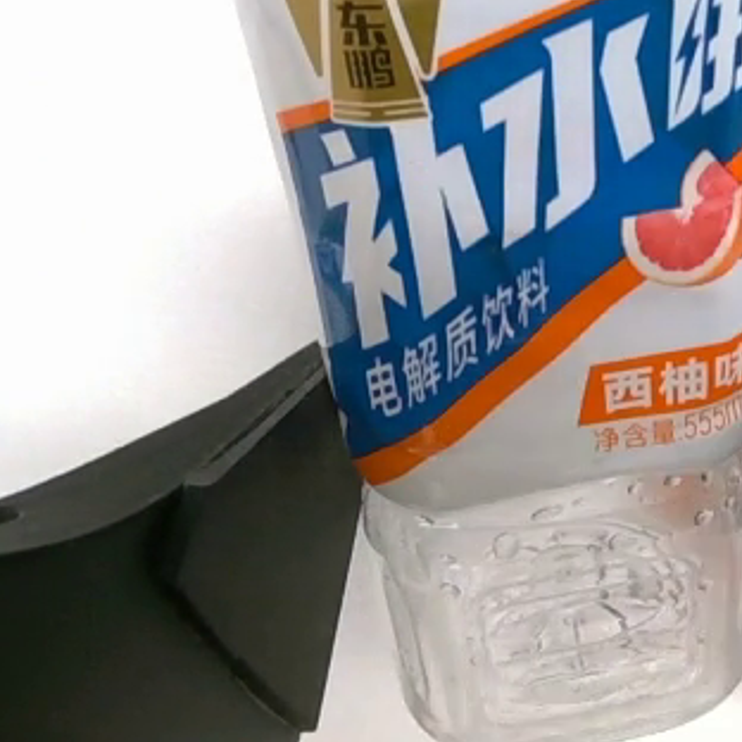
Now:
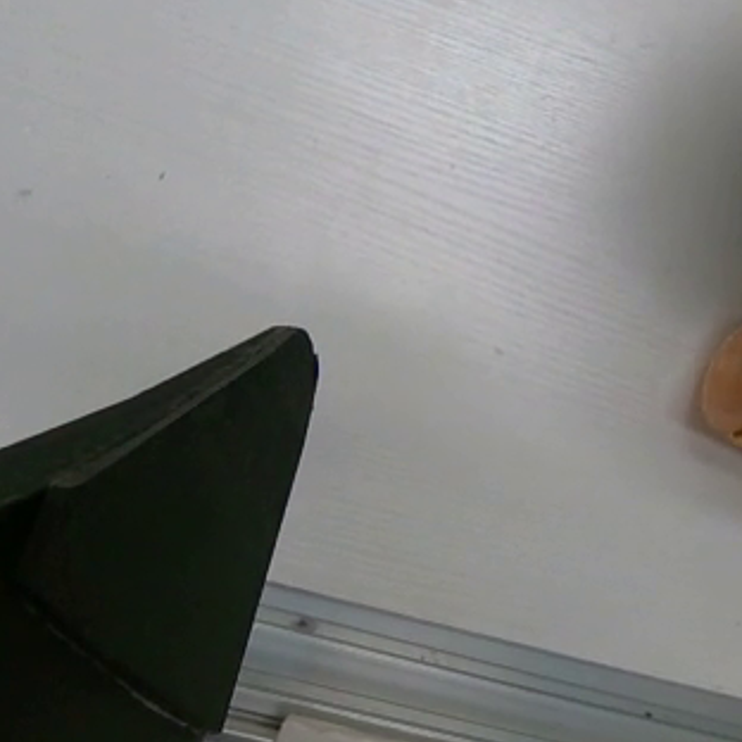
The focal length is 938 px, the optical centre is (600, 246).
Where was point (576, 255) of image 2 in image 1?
hidden
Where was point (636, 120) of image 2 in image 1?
hidden
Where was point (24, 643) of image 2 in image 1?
on the gripper
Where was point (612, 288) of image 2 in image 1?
hidden
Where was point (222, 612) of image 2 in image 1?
on the gripper
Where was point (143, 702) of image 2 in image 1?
on the gripper
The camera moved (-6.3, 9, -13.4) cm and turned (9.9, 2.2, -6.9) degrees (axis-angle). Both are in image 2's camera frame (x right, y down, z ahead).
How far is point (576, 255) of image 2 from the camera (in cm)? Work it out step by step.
In image 1: hidden, so can't triangulate
Estimated depth ~ 47.4 cm
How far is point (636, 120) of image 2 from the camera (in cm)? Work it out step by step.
In image 1: hidden, so can't triangulate
Estimated depth ~ 48.6 cm
